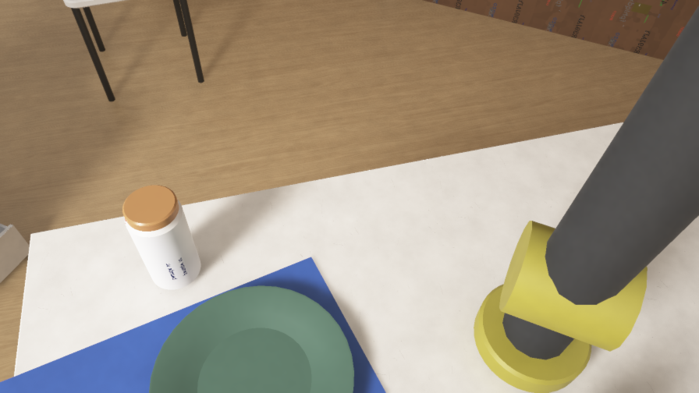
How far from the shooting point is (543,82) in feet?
7.857

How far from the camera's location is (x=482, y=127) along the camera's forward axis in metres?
2.177

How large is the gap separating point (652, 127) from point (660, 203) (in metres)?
0.060

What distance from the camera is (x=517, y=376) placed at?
0.589 meters

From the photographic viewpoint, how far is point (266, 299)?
25.63 inches

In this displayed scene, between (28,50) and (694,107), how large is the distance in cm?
275.8

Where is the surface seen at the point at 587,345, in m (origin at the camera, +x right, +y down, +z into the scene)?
(0.285, 0.178, 0.613)

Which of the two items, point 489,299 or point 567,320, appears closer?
point 567,320

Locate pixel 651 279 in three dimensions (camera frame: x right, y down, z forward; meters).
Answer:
(0.422, 0.116, 0.717)

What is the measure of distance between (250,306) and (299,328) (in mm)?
70

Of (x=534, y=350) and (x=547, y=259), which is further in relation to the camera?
(x=534, y=350)

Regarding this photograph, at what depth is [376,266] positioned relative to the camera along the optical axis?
71.2 cm

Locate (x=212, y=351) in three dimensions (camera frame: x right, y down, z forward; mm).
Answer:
(-165, 187, 618)

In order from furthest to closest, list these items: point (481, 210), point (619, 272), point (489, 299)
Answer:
1. point (481, 210)
2. point (489, 299)
3. point (619, 272)

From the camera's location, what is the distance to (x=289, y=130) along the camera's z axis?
2114 mm

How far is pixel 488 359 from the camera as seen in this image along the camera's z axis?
615mm

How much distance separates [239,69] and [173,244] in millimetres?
1890

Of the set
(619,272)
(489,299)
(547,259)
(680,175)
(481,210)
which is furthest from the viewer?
(481,210)

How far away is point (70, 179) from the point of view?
6.226ft

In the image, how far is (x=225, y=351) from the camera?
619 mm

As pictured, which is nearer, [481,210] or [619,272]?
[619,272]

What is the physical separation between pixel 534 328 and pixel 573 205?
175 millimetres

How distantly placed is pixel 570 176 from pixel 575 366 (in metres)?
0.347
